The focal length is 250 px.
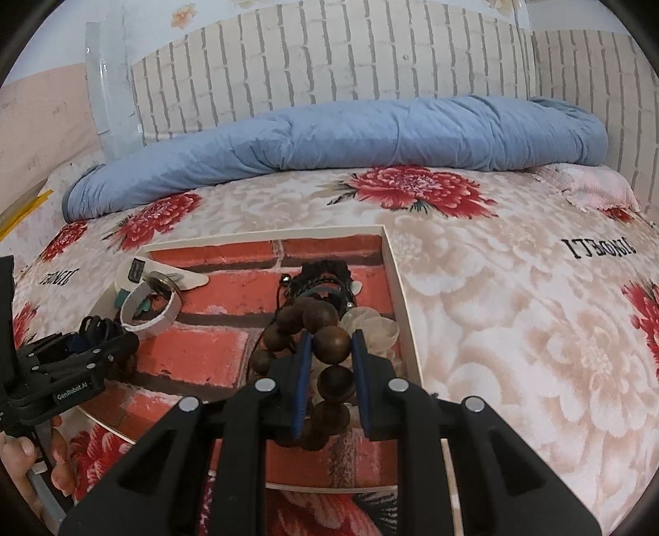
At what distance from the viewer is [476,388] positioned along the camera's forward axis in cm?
14.3

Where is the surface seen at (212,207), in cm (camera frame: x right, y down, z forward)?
(-23.2, -12.4, 45.2)

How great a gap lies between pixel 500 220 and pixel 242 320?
1.207 ft

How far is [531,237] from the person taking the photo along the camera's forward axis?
0.276 metres

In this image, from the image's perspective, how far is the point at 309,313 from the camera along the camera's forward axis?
13.1cm

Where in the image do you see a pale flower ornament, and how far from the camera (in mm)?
(375, 326), 172 mm

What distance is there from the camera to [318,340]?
11.1 cm

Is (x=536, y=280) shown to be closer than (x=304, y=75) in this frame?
Yes

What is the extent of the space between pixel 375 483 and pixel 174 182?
72.1 cm

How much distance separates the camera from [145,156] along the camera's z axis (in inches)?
23.16

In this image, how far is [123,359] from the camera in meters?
0.153

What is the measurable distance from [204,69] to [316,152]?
2.437 feet

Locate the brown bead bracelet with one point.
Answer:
(312, 330)

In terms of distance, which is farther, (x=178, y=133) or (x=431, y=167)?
(x=178, y=133)

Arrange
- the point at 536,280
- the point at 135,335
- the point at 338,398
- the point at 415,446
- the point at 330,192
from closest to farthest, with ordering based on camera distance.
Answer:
the point at 415,446, the point at 338,398, the point at 135,335, the point at 536,280, the point at 330,192

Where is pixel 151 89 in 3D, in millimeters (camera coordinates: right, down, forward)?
(-796, -805, 695)

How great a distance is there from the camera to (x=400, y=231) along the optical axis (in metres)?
0.299

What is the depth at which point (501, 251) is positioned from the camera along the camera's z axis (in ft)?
0.828

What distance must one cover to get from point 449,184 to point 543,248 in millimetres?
234
